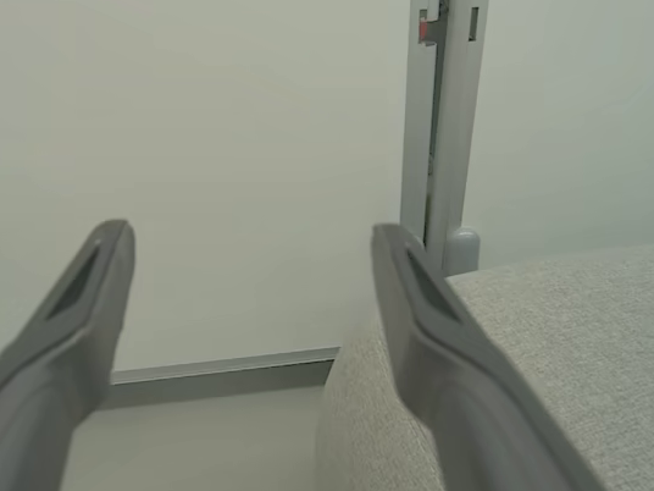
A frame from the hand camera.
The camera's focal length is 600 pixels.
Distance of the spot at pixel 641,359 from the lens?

The spot at pixel 641,359 sits about 37.0 centimeters away.

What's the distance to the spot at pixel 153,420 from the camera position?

The camera is 79.4 centimeters from the spot at pixel 153,420.

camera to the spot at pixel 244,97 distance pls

Somewhere near 62.6 centimeters.

